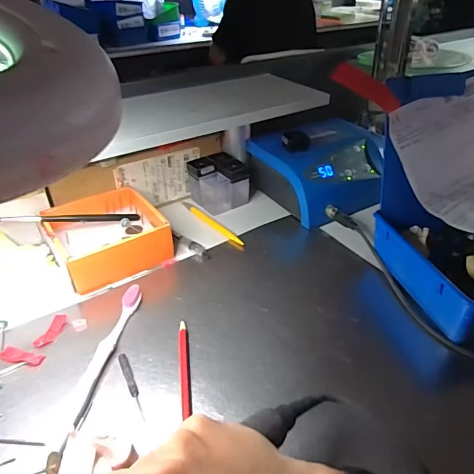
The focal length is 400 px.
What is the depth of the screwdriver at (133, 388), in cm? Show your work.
Edges: (121, 353), (145, 422)
Actual span across the line of sight ≈ 6.3 cm
Apparent span = √((145 - 121)² + (422 - 353)²) = 73 px
Depth = focal length × actual span / apparent span = 400 × 6.3 / 73 = 34.5 cm
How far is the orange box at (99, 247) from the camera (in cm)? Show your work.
Edges: (54, 257), (165, 217)
Actual span across the line of sight ≈ 14.5 cm
Apparent span = √((165 - 54)² + (257 - 217)²) = 118 px
Depth = focal length × actual span / apparent span = 400 × 14.5 / 118 = 49.2 cm
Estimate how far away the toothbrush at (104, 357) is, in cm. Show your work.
Edges: (138, 284), (67, 426)
Actual span across the line of sight ≈ 14.6 cm
Apparent span = √((138 - 67)² + (426 - 284)²) = 159 px
Depth = focal length × actual span / apparent span = 400 × 14.6 / 159 = 36.7 cm
